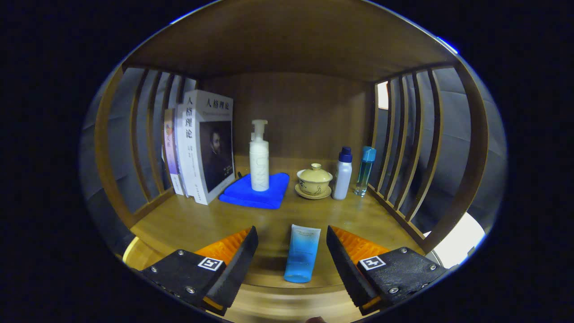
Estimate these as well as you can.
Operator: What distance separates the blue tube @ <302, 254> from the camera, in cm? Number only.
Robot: 14.5
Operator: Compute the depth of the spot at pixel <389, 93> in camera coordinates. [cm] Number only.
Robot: 25.2
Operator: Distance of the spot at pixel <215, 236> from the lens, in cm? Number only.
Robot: 19.1
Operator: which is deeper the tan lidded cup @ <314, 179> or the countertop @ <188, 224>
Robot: tan lidded cup
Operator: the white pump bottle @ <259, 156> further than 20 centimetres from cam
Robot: yes
